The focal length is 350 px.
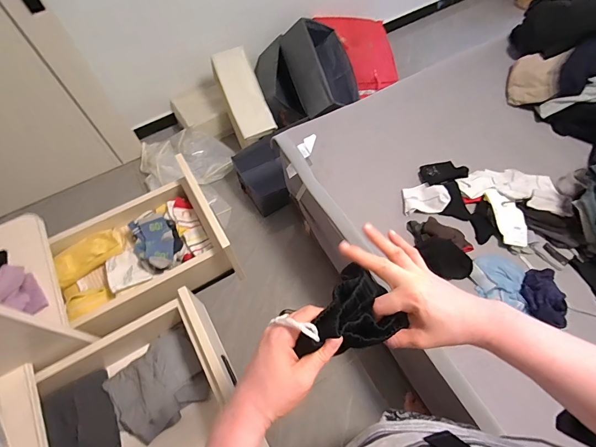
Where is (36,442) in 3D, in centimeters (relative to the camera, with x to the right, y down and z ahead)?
(-47.1, 39.5, 62.6)

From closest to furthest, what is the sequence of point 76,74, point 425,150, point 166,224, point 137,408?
point 137,408 → point 166,224 → point 425,150 → point 76,74

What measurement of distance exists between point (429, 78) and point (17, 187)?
197.5 cm

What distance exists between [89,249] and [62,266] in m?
0.071

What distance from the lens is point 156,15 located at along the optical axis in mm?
1717

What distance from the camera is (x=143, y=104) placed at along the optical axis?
1.835 m

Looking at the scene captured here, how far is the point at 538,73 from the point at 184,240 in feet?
4.485

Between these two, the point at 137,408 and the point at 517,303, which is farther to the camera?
the point at 517,303

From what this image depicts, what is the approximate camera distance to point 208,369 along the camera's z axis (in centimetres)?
71.5

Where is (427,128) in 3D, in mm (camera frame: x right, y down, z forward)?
(496, -363, 1324)

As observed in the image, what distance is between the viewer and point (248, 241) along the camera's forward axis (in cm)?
158.2

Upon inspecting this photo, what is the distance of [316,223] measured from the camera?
131.8 cm

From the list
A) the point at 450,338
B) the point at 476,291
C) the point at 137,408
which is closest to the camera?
the point at 450,338

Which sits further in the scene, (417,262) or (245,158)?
(245,158)

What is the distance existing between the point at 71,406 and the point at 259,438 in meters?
0.650

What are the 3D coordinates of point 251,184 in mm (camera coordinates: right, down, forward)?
(-215, -182, 1620)

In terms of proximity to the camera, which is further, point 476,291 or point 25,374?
point 476,291

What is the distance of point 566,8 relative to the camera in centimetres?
129.1

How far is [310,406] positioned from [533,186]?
1133 mm

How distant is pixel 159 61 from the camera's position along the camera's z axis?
5.932 ft

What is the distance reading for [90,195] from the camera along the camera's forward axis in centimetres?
190.9

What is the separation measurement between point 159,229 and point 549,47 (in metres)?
1.510

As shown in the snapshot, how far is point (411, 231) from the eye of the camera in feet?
3.552
